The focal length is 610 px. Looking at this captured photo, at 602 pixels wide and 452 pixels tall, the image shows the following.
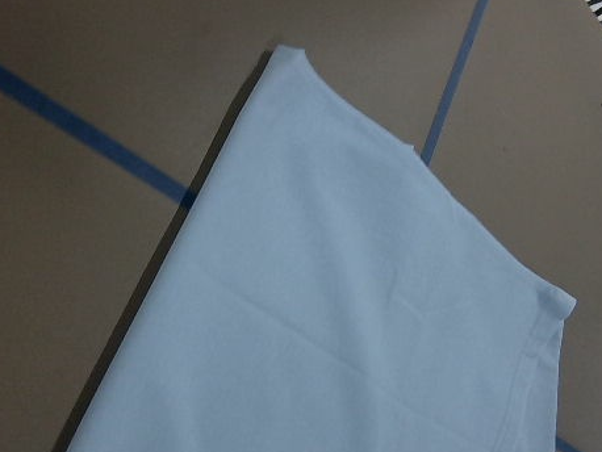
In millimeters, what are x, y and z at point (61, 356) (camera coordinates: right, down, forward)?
(-106, 58, 273)

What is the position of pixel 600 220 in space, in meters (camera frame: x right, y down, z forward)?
(0.282, -0.006, 0.567)

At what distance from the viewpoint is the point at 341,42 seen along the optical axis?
1.281ft

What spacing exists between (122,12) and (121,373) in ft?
0.575

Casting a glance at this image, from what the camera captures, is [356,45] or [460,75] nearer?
[356,45]

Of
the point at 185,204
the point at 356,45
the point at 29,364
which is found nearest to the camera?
the point at 29,364

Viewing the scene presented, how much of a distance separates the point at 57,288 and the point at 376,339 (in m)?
0.195

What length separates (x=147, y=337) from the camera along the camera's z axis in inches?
11.68

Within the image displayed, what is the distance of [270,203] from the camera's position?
0.346 meters

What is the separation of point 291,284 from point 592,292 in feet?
1.103

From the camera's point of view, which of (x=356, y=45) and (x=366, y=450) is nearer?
(x=366, y=450)

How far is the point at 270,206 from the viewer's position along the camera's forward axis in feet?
1.134

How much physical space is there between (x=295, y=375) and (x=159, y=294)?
0.093 meters

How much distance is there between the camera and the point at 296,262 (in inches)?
13.88

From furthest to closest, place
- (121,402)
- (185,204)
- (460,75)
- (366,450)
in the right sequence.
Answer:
(460,75)
(366,450)
(185,204)
(121,402)

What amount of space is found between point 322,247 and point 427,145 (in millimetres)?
123

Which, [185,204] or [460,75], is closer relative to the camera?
[185,204]

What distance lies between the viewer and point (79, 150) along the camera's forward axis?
11.30 inches

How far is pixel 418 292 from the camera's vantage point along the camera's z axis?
16.14 inches

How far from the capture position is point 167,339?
302 millimetres

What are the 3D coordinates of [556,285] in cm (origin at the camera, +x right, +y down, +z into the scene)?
(21.9, 5.1, 51.3)

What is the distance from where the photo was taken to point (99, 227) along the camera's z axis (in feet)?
0.948

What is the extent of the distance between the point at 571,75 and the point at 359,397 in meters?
0.373
